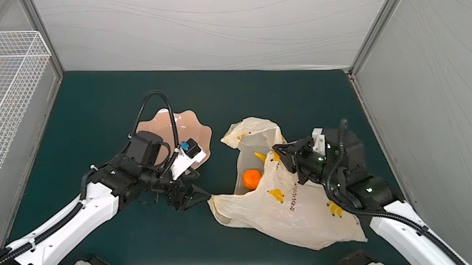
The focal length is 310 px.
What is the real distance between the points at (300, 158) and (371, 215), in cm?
18.4
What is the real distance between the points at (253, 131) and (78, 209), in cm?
48.9
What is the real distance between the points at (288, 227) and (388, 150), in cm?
59.0
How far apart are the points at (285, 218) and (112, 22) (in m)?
0.83
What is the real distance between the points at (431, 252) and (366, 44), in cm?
87.1
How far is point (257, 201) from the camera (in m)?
0.72
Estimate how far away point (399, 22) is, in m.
1.03
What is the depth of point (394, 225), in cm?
50.8
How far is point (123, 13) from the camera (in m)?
1.07
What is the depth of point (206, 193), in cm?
72.8
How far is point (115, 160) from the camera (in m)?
0.65
